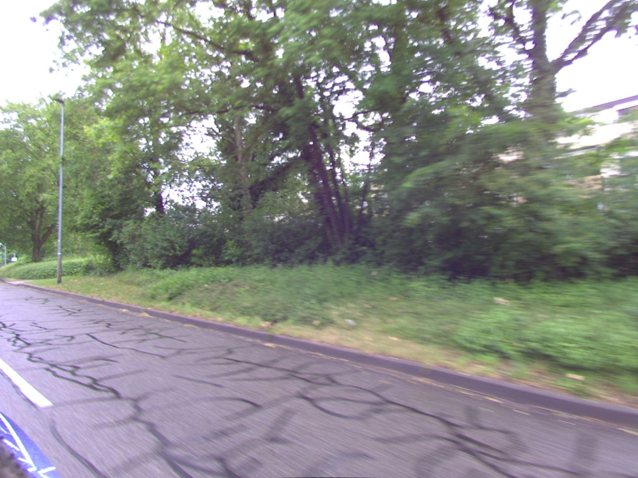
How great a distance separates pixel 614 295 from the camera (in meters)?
6.03

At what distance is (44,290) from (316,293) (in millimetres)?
15433

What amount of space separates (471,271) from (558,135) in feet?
10.6

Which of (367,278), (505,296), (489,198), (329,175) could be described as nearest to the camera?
(505,296)

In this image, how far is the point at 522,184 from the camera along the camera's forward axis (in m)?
6.32

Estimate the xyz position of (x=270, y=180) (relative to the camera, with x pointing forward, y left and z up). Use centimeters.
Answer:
(2291, 274, 328)

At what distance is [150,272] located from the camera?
51.1 feet

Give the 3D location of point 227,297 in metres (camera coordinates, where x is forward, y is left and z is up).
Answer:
(9.32, 2.12, -1.33)

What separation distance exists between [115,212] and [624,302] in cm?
2060

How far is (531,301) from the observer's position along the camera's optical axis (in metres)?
6.34

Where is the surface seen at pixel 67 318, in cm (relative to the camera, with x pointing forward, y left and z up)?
(952, 589, -182)

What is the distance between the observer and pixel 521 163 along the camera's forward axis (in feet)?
24.0

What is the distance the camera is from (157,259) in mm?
16888

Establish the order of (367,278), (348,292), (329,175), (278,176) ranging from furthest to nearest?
(278,176), (329,175), (367,278), (348,292)

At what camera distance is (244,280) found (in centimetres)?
1097

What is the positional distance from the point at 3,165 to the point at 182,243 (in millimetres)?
20619

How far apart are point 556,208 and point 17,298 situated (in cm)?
1719

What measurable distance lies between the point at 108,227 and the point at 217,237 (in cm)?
655

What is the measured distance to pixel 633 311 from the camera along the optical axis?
5111 millimetres

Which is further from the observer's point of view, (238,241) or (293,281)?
(238,241)

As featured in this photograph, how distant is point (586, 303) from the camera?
5797 mm

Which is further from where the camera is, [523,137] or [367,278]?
[367,278]

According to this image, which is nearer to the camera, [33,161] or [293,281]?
[293,281]
